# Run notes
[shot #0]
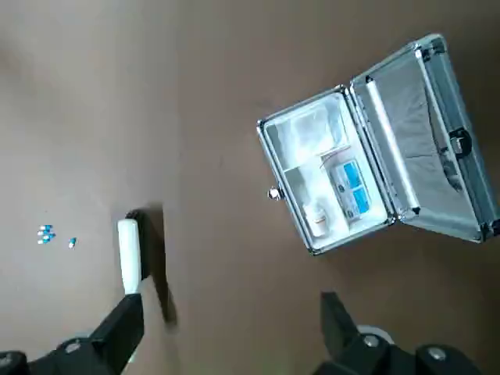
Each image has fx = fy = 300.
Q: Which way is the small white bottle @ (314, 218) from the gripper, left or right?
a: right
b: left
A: a: right
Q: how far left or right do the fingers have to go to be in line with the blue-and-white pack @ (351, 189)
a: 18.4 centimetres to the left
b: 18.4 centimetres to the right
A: b: 18.4 centimetres to the right
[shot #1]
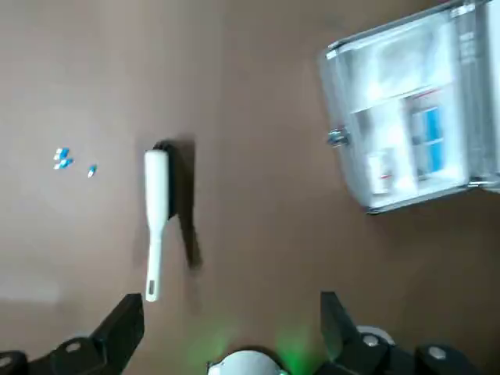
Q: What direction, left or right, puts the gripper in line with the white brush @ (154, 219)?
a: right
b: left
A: b: left
